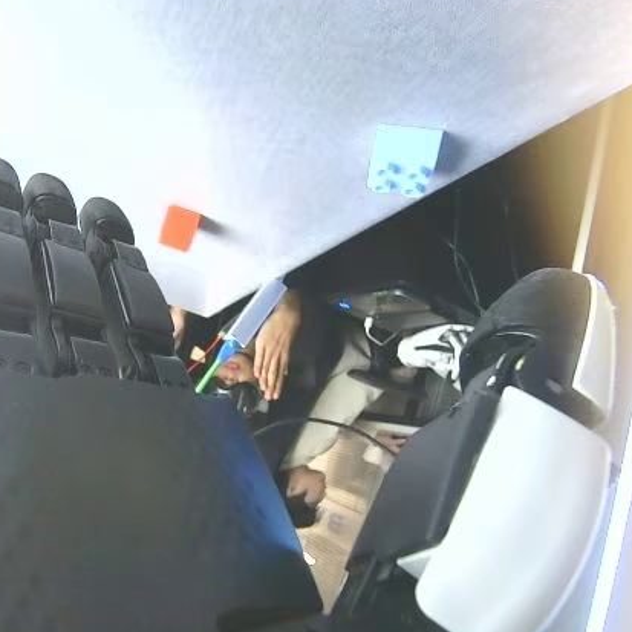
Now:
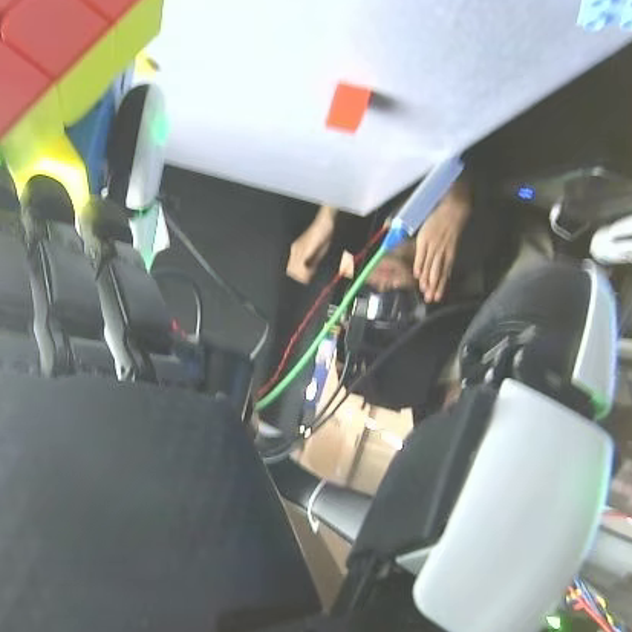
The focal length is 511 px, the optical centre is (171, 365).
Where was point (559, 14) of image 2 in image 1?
[353, 174]
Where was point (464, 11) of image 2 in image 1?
[274, 160]
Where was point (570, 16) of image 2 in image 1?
[362, 177]
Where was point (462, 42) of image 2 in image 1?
[275, 185]
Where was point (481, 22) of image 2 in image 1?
[290, 171]
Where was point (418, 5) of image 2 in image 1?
[234, 149]
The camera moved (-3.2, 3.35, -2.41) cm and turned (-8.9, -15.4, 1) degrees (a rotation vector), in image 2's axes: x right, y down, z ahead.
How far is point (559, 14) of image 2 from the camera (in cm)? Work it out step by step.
Same point in image 1: (353, 174)
Lens distortion: too large to triangulate
Depth ≈ 28.9 cm
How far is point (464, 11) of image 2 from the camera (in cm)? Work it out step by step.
Same point in image 1: (274, 160)
Lens distortion: too large to triangulate
Depth ≈ 31.5 cm
